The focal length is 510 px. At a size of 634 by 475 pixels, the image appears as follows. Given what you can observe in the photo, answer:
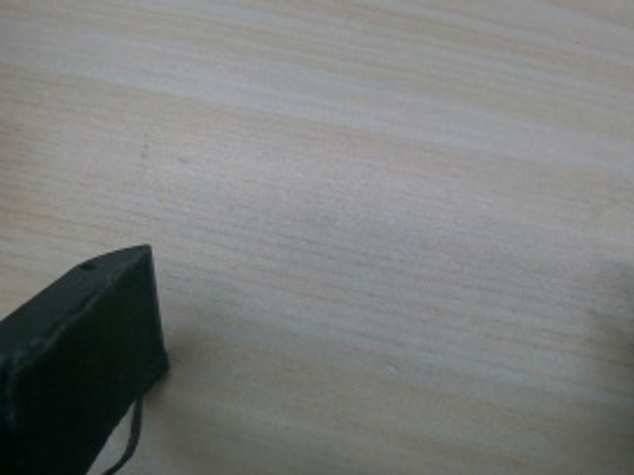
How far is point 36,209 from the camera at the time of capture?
4.55 inches

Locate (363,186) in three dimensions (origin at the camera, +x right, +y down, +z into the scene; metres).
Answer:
(0.011, -0.012, 0.115)

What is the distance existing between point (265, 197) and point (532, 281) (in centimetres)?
6.0

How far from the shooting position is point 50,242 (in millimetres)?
112

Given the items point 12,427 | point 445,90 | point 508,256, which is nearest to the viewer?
point 12,427

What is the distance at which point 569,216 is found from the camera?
0.356 feet

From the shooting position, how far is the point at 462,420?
0.090 meters

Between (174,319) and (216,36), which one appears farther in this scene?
(216,36)

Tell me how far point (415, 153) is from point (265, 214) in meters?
0.038

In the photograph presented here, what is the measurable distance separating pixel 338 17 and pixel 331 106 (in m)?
0.032

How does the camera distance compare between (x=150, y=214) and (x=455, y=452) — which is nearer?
(x=455, y=452)

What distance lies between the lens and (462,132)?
121 mm

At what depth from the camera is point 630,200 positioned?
10.9 cm

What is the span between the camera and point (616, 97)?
0.403ft

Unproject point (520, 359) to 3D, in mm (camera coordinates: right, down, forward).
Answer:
(39, 23, 94)

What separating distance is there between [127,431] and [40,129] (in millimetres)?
76

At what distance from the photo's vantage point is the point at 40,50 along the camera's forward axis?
5.53 inches

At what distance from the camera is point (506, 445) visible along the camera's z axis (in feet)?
0.287

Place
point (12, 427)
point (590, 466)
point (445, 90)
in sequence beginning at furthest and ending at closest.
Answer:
point (445, 90)
point (590, 466)
point (12, 427)

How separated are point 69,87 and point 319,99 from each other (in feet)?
0.210

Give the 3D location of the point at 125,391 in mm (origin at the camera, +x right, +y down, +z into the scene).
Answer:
(-28, 23, 76)
